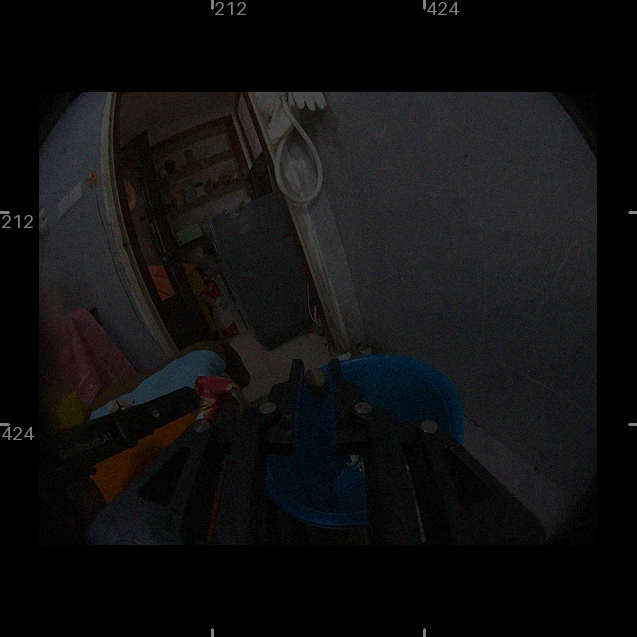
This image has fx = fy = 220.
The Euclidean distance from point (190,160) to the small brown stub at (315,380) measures two hundred twenty-nine centimetres.
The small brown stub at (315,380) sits twelve centimetres from the camera.
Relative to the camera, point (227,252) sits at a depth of one hundred two centimetres.
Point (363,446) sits six centimetres from the camera.
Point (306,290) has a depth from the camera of one hundred twenty-six centimetres.
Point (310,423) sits thirty-four centimetres from the camera.
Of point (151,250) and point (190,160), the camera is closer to point (151,250).
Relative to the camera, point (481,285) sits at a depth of thirty-five centimetres.
